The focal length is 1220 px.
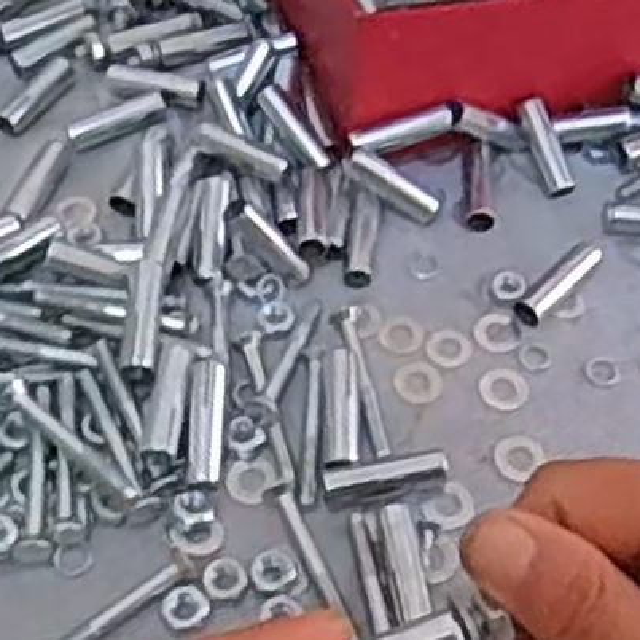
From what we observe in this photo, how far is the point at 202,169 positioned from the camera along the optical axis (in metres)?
0.47

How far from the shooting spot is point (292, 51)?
490mm

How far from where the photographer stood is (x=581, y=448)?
40.9cm

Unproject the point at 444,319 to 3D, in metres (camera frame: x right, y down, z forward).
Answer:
(0.045, -0.001, 0.438)

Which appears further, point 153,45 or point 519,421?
point 153,45

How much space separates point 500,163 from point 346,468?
152mm

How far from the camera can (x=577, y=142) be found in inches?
19.25

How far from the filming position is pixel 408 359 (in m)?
0.43

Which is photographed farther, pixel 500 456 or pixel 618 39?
pixel 618 39

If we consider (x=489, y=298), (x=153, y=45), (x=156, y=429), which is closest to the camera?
(x=156, y=429)

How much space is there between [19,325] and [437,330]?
5.63 inches

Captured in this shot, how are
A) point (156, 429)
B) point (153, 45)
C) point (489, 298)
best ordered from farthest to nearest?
point (153, 45) → point (489, 298) → point (156, 429)

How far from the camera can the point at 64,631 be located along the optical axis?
0.37m

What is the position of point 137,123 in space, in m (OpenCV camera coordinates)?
(-0.073, -0.078, 0.484)

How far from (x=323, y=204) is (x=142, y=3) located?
5.68 inches

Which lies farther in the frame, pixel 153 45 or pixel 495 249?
pixel 153 45

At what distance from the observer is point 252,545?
1.254 ft

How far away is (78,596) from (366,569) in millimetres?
85

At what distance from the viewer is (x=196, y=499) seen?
388mm

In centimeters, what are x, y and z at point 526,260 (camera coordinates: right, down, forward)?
(7.7, -2.2, 45.3)

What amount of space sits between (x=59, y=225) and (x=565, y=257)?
187 millimetres

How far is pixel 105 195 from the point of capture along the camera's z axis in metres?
0.47

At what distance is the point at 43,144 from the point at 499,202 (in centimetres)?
17.9
